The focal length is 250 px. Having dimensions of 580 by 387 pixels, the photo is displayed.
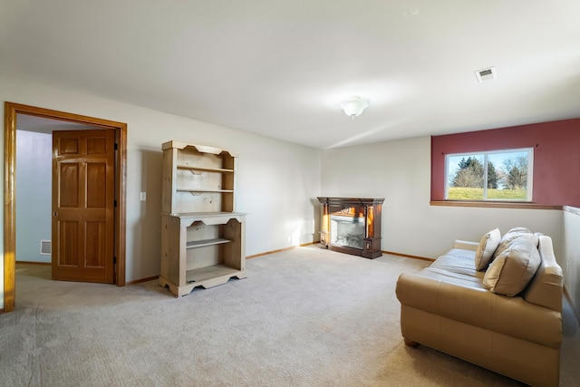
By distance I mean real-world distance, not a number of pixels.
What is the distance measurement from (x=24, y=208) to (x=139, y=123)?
2.84 metres

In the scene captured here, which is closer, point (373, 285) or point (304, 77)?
point (304, 77)

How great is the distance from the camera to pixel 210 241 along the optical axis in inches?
138

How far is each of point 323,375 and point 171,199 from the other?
2.50 meters

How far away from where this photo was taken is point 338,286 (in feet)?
10.6

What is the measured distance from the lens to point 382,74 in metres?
2.31

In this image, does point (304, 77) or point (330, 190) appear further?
point (330, 190)

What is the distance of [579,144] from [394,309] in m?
3.53

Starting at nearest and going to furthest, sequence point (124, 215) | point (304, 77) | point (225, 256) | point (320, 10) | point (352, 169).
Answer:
point (320, 10) < point (304, 77) < point (124, 215) < point (225, 256) < point (352, 169)

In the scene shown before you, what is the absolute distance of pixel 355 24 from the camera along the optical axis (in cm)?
163

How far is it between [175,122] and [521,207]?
5.27 metres

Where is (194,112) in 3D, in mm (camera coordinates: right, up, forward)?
(-1328, 1120, 3473)

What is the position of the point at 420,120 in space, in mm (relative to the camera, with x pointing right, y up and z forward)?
(1919, 1070, 3689)

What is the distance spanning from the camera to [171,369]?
1687 mm

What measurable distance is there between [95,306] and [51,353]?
765mm

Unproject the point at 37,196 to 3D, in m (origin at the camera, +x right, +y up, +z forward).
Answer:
(-4.21, -0.05, 4.17)

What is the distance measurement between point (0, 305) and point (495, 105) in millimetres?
5697

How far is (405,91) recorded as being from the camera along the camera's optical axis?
8.69ft

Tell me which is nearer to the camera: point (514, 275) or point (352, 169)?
point (514, 275)

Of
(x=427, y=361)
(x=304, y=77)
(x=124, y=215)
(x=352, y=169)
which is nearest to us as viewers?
(x=427, y=361)

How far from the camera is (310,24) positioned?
64.8 inches

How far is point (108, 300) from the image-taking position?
2.71m

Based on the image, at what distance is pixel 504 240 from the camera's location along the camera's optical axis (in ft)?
8.14
